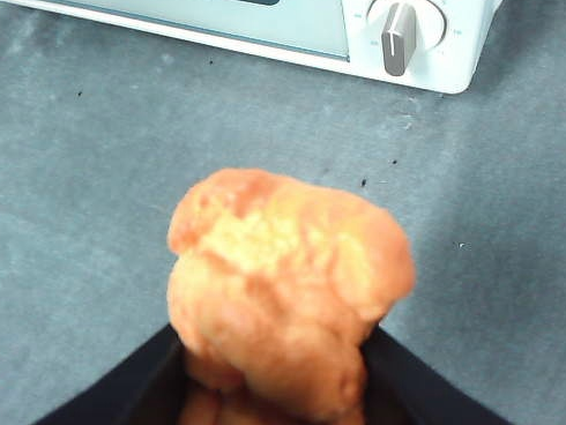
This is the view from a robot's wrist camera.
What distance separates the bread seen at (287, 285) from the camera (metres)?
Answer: The bread seen at (287, 285) sits about 0.103m away.
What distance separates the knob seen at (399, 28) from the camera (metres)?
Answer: The knob seen at (399, 28) sits about 0.224m away.
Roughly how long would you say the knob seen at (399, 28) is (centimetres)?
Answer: Roughly 3.3cm at its longest.
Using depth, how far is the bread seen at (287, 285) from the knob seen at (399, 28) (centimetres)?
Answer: I'd say 16.1cm.
